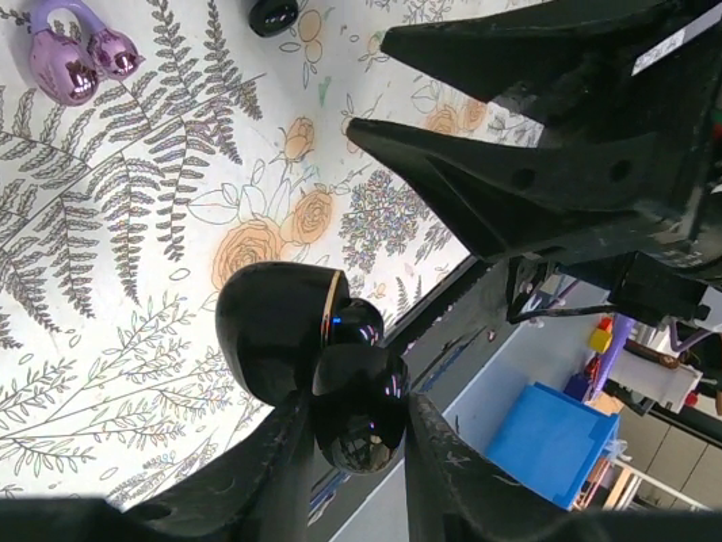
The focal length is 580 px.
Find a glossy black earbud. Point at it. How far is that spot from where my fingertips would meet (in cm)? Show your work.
Where the fingertips would meet: pixel (357, 405), depth ≈ 14.9 cm
Glossy black earbud: pixel (361, 385), depth ≈ 12.2 cm
Forward = object depth - fingertip depth = 12.2 - 14.9 = -2.7 cm
Right of the fingertips ≈ 0.1 cm
Down from the fingertips ≈ -0.7 cm
Distance = sqrt(forward^2 + right^2 + down^2) = sqrt((-2.7)^2 + 0.1^2 + (-0.7)^2) = 2.8 cm
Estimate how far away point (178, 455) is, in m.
0.27
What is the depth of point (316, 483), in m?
0.39
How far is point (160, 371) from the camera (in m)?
0.24
